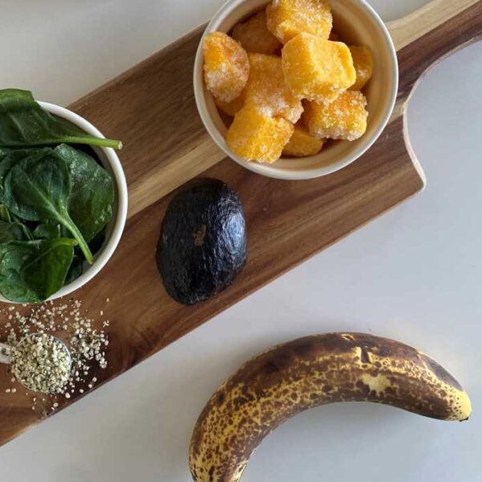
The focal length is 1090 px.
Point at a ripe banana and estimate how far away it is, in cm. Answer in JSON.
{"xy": [306, 390], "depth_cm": 71.8}
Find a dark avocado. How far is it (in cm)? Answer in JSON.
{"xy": [202, 241], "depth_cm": 66.3}
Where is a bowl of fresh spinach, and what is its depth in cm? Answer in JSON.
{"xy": [24, 199], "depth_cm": 60.4}
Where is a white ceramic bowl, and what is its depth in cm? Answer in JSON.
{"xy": [90, 270], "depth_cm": 63.2}
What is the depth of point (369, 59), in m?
0.65
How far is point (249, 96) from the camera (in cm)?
63.6
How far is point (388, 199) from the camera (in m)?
0.71
